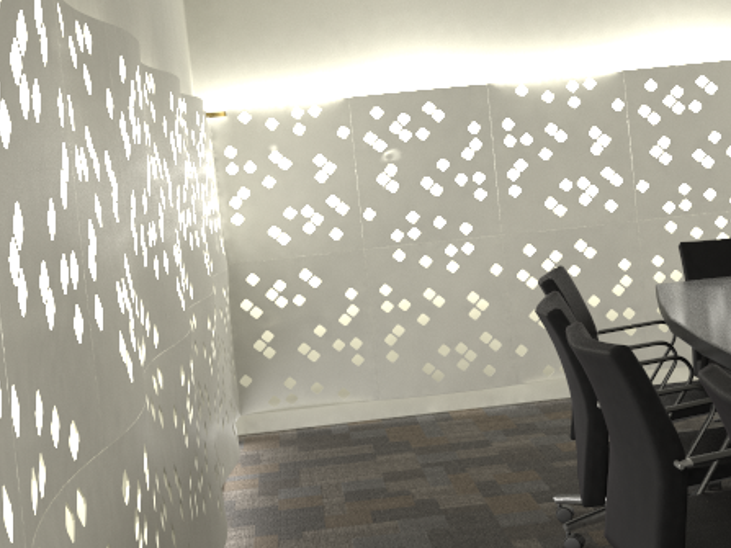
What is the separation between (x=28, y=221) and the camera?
160 cm

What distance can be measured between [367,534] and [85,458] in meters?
2.60

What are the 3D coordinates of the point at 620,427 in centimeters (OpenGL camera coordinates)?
(47, -28, -266)

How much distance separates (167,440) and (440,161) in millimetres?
3492

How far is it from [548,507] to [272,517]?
91 cm

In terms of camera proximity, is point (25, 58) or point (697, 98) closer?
point (25, 58)

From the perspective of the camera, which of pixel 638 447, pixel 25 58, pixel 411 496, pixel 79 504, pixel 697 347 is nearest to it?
pixel 25 58

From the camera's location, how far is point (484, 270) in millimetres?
6237

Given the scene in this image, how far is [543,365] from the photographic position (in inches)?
247

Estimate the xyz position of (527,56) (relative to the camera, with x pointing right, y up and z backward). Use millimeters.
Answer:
(710, 954, -6319)

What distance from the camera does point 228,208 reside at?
242 inches

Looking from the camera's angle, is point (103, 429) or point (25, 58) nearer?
point (25, 58)

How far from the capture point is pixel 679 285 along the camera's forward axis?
14.4 feet

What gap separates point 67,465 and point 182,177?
7.60 ft

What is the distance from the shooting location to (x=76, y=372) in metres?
1.89

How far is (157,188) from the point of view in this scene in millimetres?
3295

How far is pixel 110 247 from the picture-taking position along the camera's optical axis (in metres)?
2.28

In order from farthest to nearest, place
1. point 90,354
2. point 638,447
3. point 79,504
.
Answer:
point 638,447 > point 79,504 > point 90,354

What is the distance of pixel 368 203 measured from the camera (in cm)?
618

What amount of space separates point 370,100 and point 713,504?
3.58 meters

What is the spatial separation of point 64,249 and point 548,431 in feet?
13.4

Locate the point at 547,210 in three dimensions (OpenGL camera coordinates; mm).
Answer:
(780, 275, -6211)
